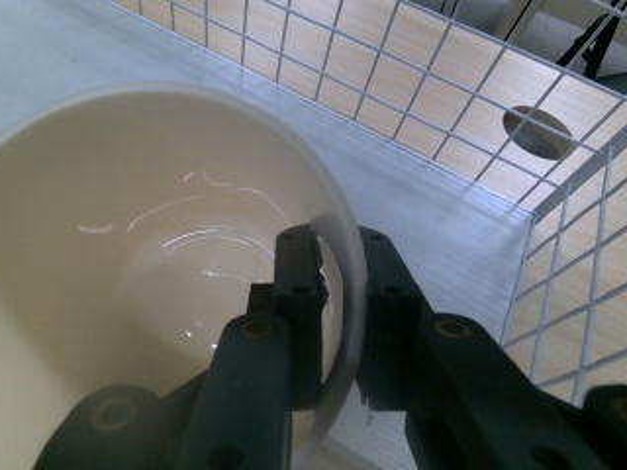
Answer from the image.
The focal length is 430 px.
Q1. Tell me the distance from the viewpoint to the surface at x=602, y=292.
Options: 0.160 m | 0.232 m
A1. 0.232 m

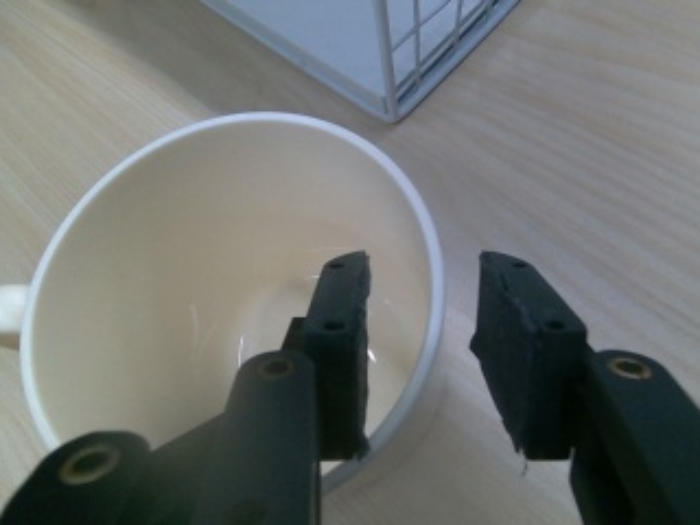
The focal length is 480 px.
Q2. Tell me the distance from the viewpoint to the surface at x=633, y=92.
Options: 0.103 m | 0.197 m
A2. 0.197 m

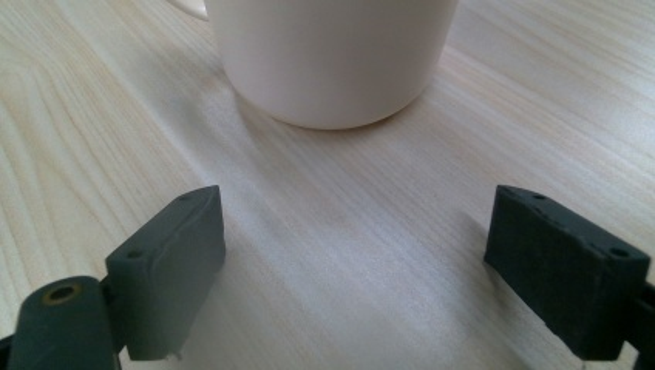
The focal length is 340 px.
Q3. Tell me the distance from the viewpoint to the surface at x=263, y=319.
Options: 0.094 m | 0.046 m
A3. 0.094 m

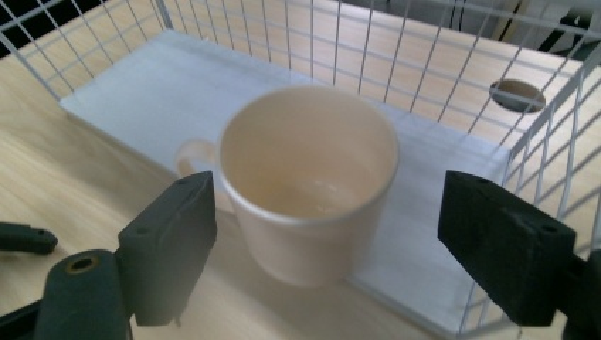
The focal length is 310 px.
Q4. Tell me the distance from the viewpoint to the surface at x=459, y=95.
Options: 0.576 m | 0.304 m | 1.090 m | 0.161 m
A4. 0.304 m

